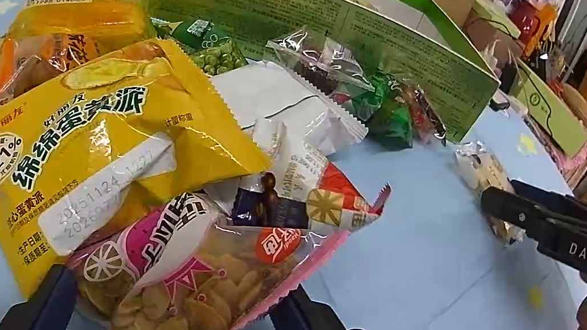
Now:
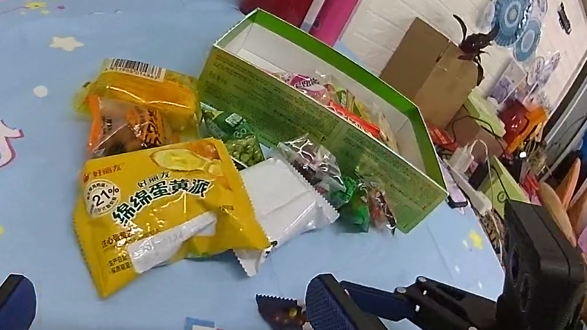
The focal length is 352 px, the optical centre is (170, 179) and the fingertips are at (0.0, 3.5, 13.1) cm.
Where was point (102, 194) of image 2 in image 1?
[2, 153]
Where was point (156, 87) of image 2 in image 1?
[85, 10]
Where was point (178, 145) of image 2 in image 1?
[103, 57]
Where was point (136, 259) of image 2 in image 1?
[54, 236]
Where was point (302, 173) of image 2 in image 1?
[308, 78]
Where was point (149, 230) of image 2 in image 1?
[63, 186]
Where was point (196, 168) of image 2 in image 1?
[125, 75]
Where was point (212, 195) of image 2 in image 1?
[153, 106]
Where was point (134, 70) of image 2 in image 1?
out of view
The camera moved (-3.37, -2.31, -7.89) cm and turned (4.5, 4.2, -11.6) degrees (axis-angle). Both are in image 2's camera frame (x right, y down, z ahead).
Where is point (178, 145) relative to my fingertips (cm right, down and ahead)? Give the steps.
In image 1: (103, 57)
Lens distortion: small
Corrected for the turn = (103, 57) rotated by (-4.5, -4.2, 11.6) degrees = (101, 72)
Shift in x = 101 - 178 = -77 px
Pixels from centre = 101 - 170 = -69 px
Depth = (focal length * move right - pixels from centre * move ahead) / shift = (352 * (-3.37) - (-69) * (-7.89)) / (-77) = (-1186.24 - 544.41) / (-77) = -1730.65 / (-77) = 22.5 cm
Right of the camera = (x - centre x) * depth / focal length = (178 - 170) * 22.5 / 352 = 0.5 cm
Down from the camera = (y - centre y) * depth / focal length = (145 - 179) * 22.5 / 352 = -2.2 cm
Offset = (right, down, depth) - fingertips = (0.5, -2.2, 22.5) - (0.0, 3.5, 13.1) = (0.5, -5.7, 9.4) cm
Between the fingers? no
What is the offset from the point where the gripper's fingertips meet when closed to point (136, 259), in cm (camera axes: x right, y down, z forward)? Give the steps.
In image 1: (54, 236)
Lens distortion: small
Corrected for the turn = (54, 236) rotated by (-4.5, -4.2, 11.6) degrees = (11, 238)
Shift in x = 11 - 136 = -125 px
Pixels from centre = 11 - 170 = -159 px
Depth = (focal length * move right - pixels from centre * move ahead) / shift = (352 * (-3.37) - (-159) * (-7.89)) / (-125) = (-1186.24 - 1254.51) / (-125) = -2440.75 / (-125) = 19.5 cm
Right of the camera = (x - centre x) * depth / focal length = (136 - 170) * 19.5 / 352 = -1.9 cm
Down from the camera = (y - centre y) * depth / focal length = (259 - 179) * 19.5 / 352 = 4.4 cm
Offset = (right, down, depth) - fingertips = (-1.9, 4.4, 19.5) - (0.0, 3.5, 13.1) = (-1.9, 0.9, 6.4) cm
Between the fingers? no
